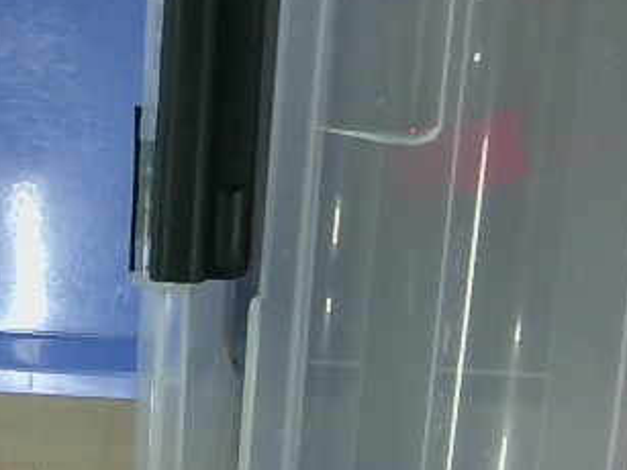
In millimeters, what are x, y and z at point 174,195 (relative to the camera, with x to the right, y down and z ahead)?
(-43, -12, 291)

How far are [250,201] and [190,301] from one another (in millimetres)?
37

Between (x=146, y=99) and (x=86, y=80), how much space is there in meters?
0.167

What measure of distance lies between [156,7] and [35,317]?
0.736 feet

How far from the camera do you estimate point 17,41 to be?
0.448m

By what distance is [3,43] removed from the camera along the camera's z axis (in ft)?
1.467

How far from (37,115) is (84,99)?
2.4cm

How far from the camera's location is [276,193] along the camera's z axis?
0.296 m

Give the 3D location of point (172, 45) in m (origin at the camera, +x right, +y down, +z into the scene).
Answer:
(-0.043, -0.058, 0.288)

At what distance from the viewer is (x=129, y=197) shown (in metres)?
0.461

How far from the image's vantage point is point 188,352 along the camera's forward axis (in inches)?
11.88

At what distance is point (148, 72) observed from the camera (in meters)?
0.297

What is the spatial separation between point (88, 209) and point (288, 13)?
0.207 m

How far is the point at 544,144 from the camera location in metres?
0.313

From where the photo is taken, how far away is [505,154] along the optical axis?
0.311 meters

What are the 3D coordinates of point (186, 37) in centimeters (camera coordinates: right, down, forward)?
(-3.9, -6.1, 28.8)

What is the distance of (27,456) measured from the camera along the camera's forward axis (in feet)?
1.561

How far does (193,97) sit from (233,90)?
0.013 m
